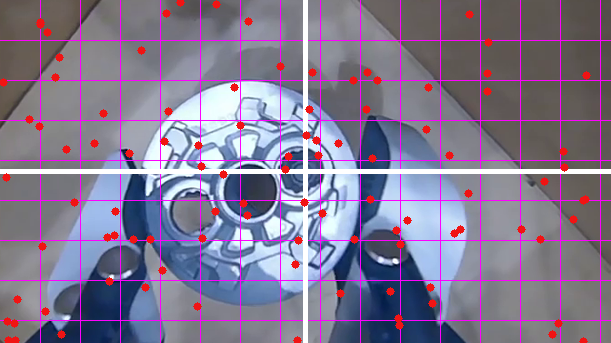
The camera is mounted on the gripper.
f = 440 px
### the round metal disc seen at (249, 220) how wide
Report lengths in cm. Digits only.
5.2

